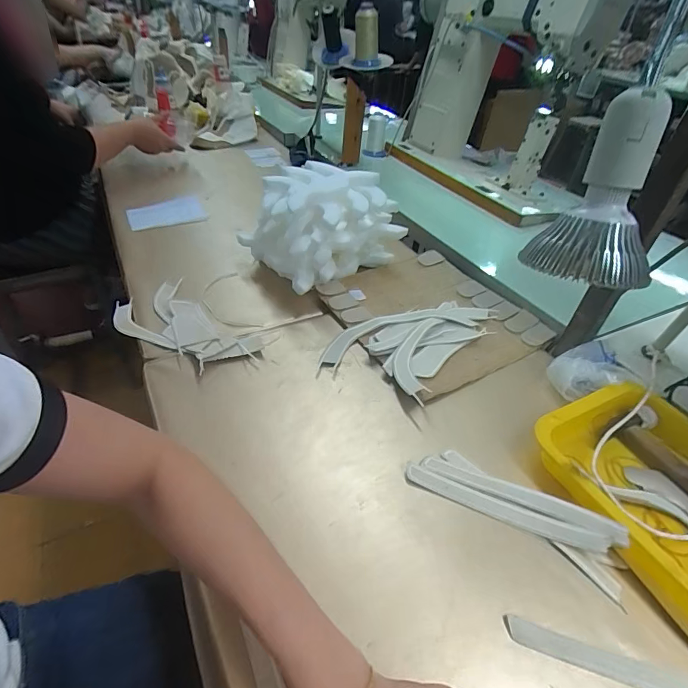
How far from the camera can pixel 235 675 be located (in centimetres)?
30.4

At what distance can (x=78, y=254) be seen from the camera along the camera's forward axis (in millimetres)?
970

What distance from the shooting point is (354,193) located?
67.0 centimetres

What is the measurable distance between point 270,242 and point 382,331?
250 millimetres

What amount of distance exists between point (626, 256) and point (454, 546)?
286 millimetres

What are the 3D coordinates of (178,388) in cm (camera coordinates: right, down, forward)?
(-20.6, 5.5, 50.9)

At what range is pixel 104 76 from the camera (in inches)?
61.71

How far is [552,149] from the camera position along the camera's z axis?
0.915m

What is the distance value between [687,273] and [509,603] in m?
0.833

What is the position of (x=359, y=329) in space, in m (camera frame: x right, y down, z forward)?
(0.022, -0.021, 0.598)

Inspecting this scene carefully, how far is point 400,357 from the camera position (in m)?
0.557

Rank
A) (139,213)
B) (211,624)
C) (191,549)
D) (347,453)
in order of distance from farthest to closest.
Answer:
(139,213)
(347,453)
(211,624)
(191,549)

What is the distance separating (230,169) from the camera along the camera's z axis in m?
1.051

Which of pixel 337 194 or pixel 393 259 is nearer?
pixel 337 194

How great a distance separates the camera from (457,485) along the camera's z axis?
0.426m

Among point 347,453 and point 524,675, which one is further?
point 347,453

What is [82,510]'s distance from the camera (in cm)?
102.8

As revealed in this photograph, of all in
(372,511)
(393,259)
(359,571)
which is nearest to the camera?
(359,571)

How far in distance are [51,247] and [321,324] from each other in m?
0.738

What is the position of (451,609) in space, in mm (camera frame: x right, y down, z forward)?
(91, 224, 346)

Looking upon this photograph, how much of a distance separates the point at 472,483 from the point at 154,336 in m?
0.453

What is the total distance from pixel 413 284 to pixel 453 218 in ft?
1.092

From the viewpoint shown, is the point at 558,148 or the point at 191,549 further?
the point at 558,148
